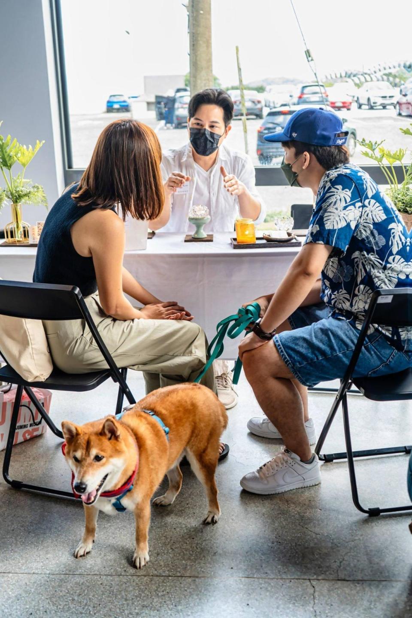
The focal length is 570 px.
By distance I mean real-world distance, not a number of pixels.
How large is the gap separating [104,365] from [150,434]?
43cm

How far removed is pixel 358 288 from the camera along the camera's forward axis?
1.93m

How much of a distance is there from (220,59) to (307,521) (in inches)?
153

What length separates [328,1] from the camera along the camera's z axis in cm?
454

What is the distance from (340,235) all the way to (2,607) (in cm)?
148

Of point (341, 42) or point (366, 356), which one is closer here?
point (366, 356)

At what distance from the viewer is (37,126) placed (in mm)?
4527

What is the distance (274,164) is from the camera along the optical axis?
4777mm

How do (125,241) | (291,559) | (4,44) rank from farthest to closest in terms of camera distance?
(4,44) → (125,241) → (291,559)

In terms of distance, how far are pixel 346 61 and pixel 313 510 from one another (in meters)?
3.86

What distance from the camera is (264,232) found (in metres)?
2.71

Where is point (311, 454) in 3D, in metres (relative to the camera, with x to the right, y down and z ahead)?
(0.40, 0.55, 2.15)

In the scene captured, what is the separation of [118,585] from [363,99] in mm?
4321

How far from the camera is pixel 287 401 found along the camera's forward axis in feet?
6.63

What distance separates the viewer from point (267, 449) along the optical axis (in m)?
2.46

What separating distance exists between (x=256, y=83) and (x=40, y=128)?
1.80m

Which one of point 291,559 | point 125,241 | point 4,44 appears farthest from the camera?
point 4,44

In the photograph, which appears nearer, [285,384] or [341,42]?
[285,384]

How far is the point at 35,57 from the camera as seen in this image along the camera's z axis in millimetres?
4367

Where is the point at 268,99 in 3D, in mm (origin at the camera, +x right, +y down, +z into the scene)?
(524, -1755, 4789)

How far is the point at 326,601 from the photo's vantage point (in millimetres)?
1607

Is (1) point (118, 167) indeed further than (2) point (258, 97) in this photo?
No

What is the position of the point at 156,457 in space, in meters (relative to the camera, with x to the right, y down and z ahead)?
(-0.15, 0.45, 1.74)
